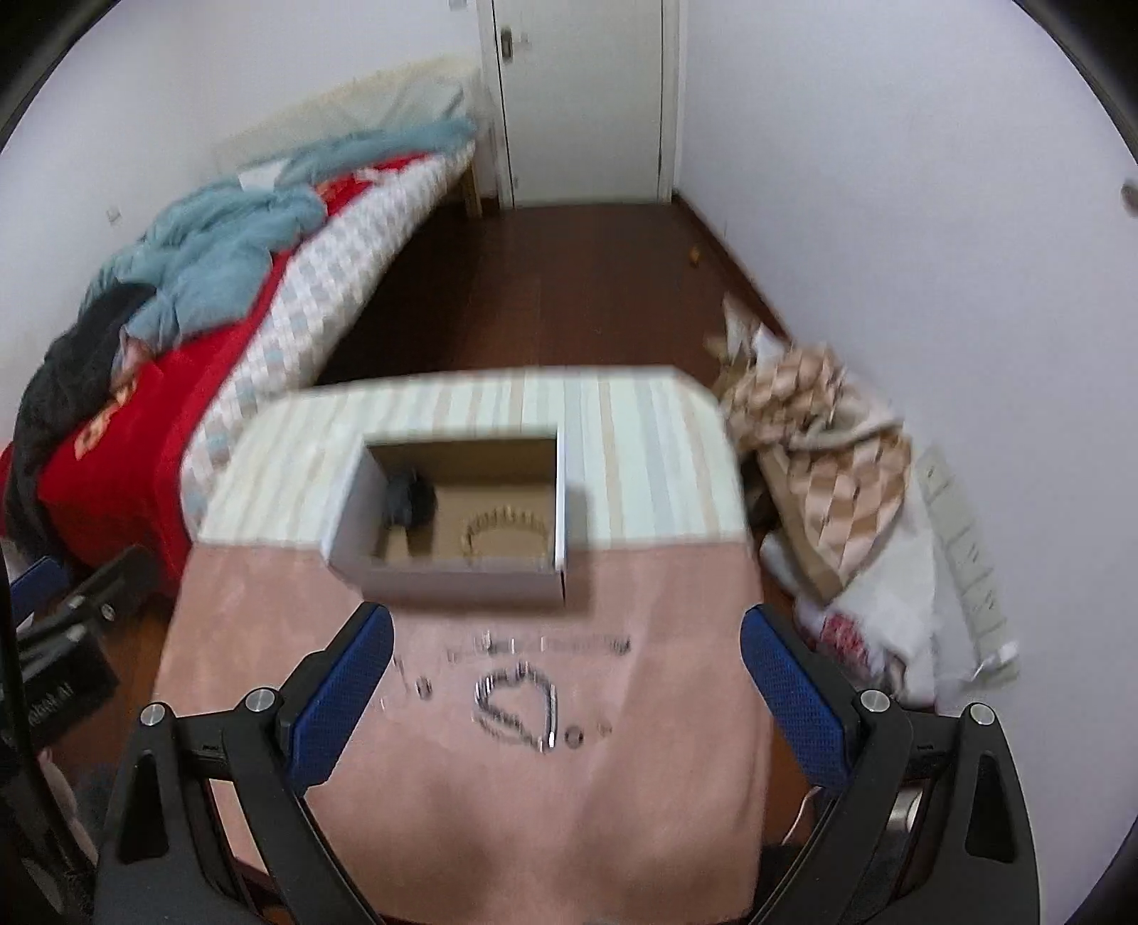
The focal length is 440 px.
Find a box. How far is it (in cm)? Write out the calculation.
Pixel: (476, 477)
Edge pixels: (443, 440), (443, 603)
Size in pixels = 603 − 440 = 163 px
True size ≈ 13.5 cm
Distance from the camera = focal length × true size ÷ size in pixels = 440 × 13.5 ÷ 163 = 36.4 cm
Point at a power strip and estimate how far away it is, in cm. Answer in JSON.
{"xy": [930, 467], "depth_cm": 58.8}
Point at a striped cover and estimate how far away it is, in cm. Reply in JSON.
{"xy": [329, 280], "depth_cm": 67.4}
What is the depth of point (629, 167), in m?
1.819
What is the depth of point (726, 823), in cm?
22.4
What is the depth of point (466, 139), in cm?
136.2
